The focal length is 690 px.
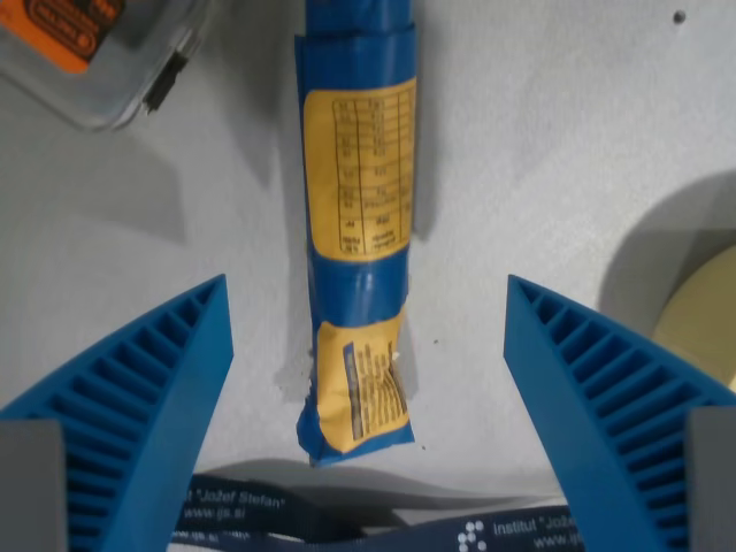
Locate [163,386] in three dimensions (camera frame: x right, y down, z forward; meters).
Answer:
(-0.034, 0.017, 0.116)

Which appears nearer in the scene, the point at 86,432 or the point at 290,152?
the point at 86,432

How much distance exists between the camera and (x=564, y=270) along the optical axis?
0.796 feet

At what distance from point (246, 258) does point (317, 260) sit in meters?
0.039

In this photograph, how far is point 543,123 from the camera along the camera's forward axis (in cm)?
22.2

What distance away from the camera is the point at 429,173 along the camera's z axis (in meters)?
0.227

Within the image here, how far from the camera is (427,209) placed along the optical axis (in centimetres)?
23.2

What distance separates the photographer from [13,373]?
25.2 cm

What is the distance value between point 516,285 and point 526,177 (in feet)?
0.313

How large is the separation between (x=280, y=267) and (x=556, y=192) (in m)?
0.096

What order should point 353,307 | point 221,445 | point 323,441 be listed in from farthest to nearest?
point 221,445, point 323,441, point 353,307

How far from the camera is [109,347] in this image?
113 mm

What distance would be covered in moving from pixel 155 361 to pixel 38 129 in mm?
136

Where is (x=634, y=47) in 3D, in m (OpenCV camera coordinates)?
(0.080, -0.072, 0.214)

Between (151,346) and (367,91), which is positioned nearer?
(151,346)

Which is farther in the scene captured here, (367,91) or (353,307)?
(353,307)

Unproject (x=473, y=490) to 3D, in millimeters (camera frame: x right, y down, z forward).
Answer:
(40, 82, 277)

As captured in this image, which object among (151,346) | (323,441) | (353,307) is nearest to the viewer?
(151,346)

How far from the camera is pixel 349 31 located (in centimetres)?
17.7

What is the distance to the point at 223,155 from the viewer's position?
0.224 m

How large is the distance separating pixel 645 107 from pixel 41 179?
19.4 cm

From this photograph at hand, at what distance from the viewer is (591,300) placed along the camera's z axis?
0.247m

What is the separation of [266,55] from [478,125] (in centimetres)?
7.0
